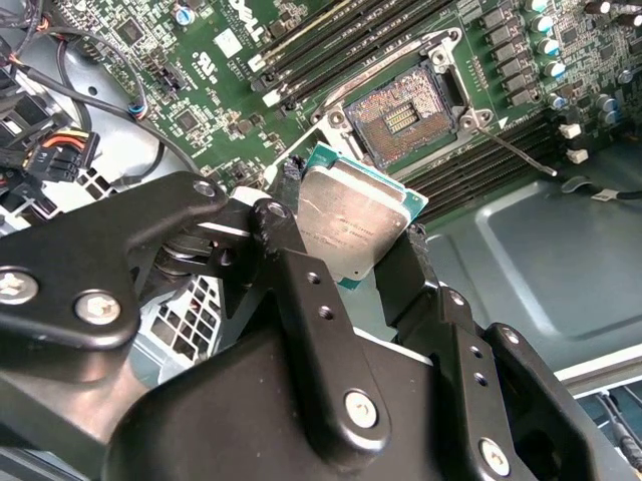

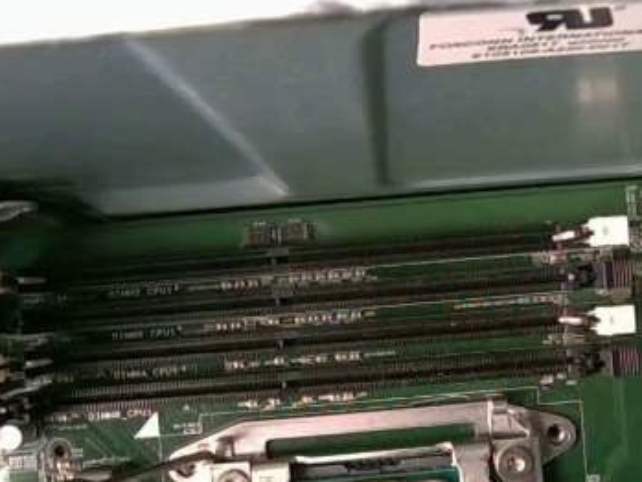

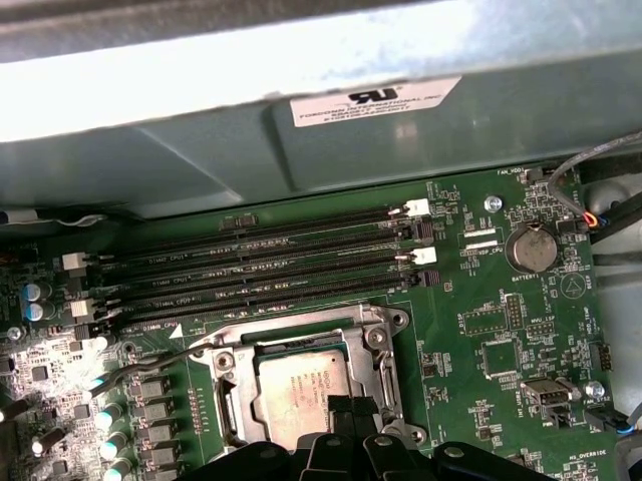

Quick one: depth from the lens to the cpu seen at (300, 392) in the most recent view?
0.176 m.
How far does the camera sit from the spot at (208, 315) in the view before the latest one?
0.186 m.
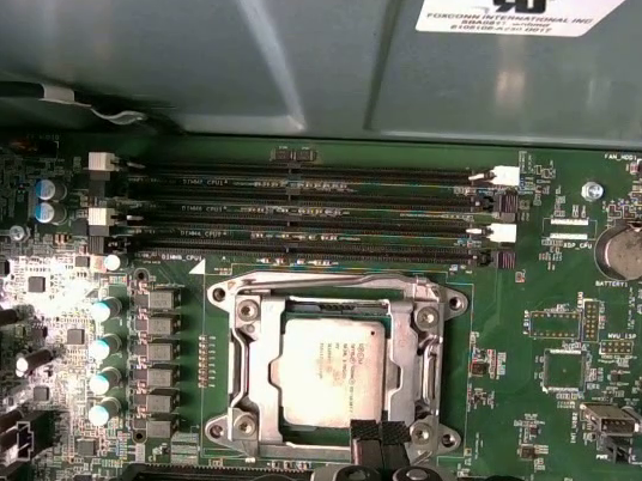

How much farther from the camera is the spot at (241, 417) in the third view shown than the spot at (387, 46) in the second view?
0.100 m.
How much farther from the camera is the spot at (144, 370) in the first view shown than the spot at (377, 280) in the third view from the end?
0.096 m.
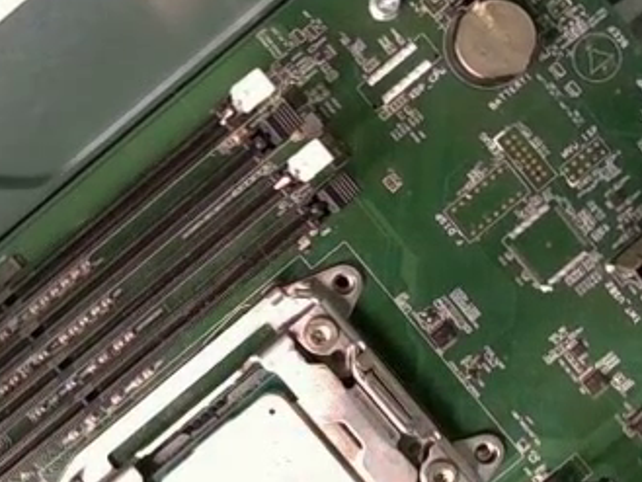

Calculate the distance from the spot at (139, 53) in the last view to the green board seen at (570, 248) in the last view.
0.117 m.
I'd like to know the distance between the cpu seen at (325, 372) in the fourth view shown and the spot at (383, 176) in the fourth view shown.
0.079 m.
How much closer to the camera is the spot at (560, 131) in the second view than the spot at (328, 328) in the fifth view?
0.064 m.
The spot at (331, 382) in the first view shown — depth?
0.065 m.
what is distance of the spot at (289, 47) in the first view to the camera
0.234 m.
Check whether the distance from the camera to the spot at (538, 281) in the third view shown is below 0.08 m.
No.
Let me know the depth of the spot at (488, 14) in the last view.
0.186 m.
